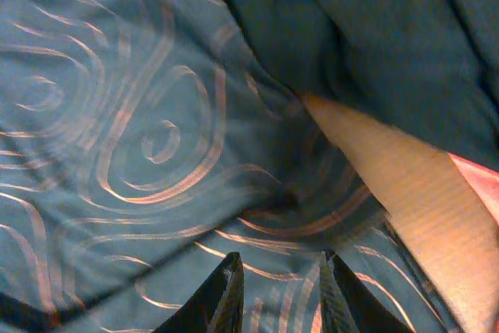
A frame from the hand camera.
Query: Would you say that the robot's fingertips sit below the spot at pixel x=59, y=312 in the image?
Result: no
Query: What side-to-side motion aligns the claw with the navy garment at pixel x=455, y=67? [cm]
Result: right: 7.7 cm
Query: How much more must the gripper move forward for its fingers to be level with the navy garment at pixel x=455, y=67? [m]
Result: 0.066 m
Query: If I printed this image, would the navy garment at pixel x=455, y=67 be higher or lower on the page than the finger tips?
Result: higher
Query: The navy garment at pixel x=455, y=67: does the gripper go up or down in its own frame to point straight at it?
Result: up
